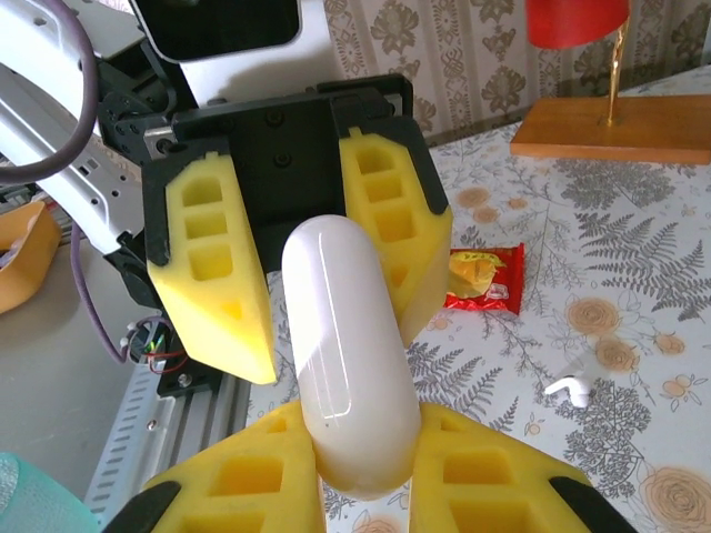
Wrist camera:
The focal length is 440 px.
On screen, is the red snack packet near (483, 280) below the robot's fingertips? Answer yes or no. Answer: No.
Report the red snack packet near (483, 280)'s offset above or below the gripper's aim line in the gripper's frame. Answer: It's 11.5 centimetres down in the gripper's frame.
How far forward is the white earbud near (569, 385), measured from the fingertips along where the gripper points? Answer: The white earbud near (569, 385) is 18.2 centimetres ahead.
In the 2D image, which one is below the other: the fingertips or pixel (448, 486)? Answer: Pixel (448, 486) appears below the fingertips in the 2D image.
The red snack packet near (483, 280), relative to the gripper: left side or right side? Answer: Right, judging by the image.
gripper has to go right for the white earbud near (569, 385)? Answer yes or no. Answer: yes
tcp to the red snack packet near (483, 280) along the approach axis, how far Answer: 29.8 centimetres along the approach axis.
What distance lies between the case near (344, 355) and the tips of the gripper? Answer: I estimate 2.4 centimetres.
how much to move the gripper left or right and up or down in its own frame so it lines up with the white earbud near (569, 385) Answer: It's 15.7 centimetres right and 14.5 centimetres down in the gripper's frame.
